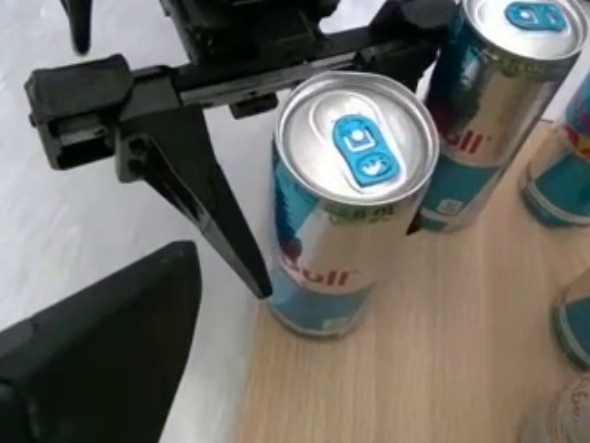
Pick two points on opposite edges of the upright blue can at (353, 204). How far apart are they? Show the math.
True size ≈ 4.9 cm
Endpoints: (275, 202), (416, 207)
Size in pixels = sqrt((416 - 275)^2 + (207 - 202)^2) = 141 px
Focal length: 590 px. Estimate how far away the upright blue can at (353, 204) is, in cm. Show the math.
Depth = focal length * true size / size in pixels = 590 * 4.9 / 141 = 20.5 cm
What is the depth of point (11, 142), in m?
0.375
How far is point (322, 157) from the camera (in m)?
0.195
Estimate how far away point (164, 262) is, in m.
0.096
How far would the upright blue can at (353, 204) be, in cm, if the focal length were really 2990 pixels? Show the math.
Depth = focal length * true size / size in pixels = 2990 * 4.9 / 141 = 103.9 cm
